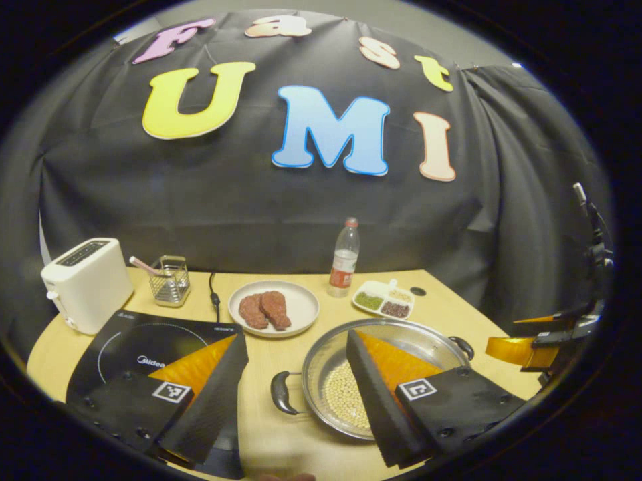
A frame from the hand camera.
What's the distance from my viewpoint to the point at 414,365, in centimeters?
9.4cm

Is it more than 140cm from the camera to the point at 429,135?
no

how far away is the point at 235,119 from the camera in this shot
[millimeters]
479mm

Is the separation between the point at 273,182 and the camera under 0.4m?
no

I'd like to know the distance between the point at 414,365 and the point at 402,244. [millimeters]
675mm

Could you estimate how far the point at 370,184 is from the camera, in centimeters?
63.9cm

